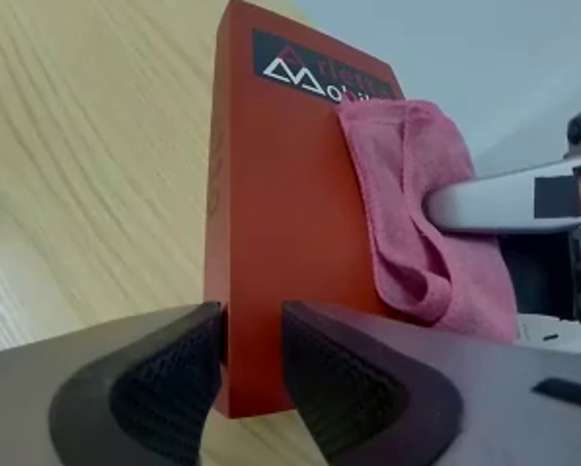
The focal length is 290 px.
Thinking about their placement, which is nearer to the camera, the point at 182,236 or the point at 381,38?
the point at 182,236

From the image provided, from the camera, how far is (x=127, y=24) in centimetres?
15.2

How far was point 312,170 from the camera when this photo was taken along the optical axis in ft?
0.50

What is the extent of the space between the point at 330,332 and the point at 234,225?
0.06 metres

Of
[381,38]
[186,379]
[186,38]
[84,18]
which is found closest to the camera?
[186,379]

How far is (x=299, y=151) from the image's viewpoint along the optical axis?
0.15 meters

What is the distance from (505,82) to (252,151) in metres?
0.83

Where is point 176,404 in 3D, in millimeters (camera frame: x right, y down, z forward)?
(-34, 56, 87)

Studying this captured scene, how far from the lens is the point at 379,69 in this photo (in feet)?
0.78

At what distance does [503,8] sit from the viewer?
1.674 feet

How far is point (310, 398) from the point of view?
0.355 feet

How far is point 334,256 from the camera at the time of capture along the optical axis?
5.80 inches

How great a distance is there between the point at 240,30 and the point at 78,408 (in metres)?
0.20

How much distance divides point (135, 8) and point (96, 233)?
17.8cm

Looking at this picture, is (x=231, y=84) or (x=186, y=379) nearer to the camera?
(x=186, y=379)

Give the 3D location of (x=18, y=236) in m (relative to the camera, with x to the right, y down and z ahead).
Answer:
(-0.112, 0.008, 0.095)

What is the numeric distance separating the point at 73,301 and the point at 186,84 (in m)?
0.14

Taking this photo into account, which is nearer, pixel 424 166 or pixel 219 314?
pixel 219 314

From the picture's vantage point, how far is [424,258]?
0.15 metres

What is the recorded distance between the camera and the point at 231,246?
0.13 m

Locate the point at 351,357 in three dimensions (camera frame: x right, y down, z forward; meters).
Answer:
(0.017, 0.035, 0.083)

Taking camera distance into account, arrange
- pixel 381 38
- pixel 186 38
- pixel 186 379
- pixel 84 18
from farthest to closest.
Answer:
pixel 381 38, pixel 186 38, pixel 84 18, pixel 186 379

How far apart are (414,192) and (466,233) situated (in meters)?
0.04
